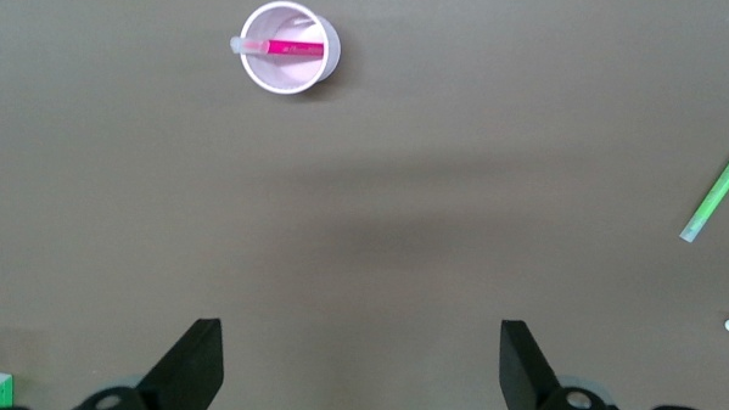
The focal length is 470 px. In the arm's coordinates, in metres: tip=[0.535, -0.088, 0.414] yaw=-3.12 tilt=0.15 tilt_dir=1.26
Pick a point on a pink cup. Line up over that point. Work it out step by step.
Pink cup: pixel (290, 85)
Spot straight below the gripper: (401, 124)
Gap right in the picture ≈ -0.120 m
Gap up in the picture ≈ 0.054 m
Picture right, in the arm's axes = (cos(yaw), sin(yaw)) = (cos(-3.12), sin(-3.12)) = (-1.000, -0.022)
Picture up, in the arm's axes = (-sin(yaw), cos(yaw)) = (0.022, -1.000)
Move = gap right * picture right + gap up * picture up = -0.120 * (-1.000, -0.022) + 0.054 * (0.022, -1.000) = (0.121, -0.051) m
Target = tip + move = (0.535, -0.088) + (0.121, -0.051) = (0.656, -0.139) m
Length of the move = sqrt(0.121^2 + (-0.051)^2) = 0.131 m
Lined up before the move (within 0.02 m)? 0.131 >= 0.02, so no
